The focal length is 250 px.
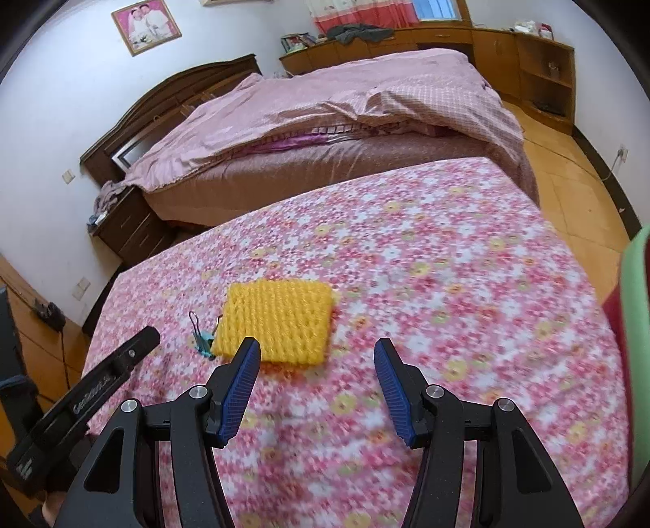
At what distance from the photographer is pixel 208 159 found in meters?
0.844

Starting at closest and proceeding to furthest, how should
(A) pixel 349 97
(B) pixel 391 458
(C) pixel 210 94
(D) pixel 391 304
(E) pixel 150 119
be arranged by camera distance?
(B) pixel 391 458 → (D) pixel 391 304 → (A) pixel 349 97 → (E) pixel 150 119 → (C) pixel 210 94

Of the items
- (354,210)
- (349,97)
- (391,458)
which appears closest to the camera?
(391,458)

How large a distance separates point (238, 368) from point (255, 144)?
2.607 feet

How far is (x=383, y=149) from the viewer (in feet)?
1.678

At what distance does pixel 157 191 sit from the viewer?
1127 millimetres

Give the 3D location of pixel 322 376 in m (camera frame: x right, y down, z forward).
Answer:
(0.002, 0.055, 0.134)

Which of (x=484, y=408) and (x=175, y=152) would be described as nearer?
(x=484, y=408)

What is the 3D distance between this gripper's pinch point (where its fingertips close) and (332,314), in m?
0.031

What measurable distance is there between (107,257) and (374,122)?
194.5 centimetres

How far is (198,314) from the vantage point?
200 millimetres

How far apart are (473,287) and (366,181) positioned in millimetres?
150

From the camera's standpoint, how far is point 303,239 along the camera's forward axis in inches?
8.19

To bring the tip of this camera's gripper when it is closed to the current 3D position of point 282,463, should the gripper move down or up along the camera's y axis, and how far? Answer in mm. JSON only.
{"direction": "down", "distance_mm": 63}

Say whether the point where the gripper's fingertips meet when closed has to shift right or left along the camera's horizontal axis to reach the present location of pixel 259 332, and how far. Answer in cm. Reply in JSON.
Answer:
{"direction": "left", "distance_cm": 3.7}

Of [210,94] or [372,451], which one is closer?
[372,451]

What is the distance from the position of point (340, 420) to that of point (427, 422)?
62mm

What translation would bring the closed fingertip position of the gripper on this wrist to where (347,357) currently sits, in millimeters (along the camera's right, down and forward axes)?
(15, 8, 7)

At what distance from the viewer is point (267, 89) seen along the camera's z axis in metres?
1.574

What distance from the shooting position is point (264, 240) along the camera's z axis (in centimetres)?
22.5

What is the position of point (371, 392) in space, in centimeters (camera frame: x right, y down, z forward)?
(2.7, 5.9, 11.9)

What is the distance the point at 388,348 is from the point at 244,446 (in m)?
0.102

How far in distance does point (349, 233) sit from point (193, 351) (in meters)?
0.156

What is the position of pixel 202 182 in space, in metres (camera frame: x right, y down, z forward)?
(-0.476, -0.386, 0.891)

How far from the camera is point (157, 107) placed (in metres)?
1.354

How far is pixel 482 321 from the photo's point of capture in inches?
4.64

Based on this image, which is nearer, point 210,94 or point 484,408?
point 484,408
